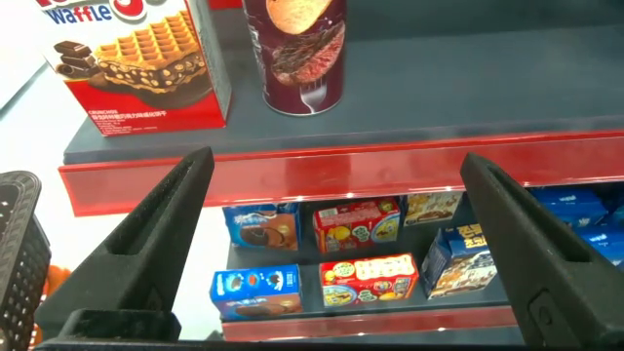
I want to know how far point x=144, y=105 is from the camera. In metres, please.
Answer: 0.202 m.
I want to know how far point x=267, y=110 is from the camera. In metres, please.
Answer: 0.236 m.
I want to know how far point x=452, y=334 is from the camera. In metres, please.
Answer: 0.496 m.
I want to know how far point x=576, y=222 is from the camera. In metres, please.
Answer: 0.454 m.
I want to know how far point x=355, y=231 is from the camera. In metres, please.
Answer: 0.506 m.
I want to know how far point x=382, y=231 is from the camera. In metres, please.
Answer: 0.515 m.
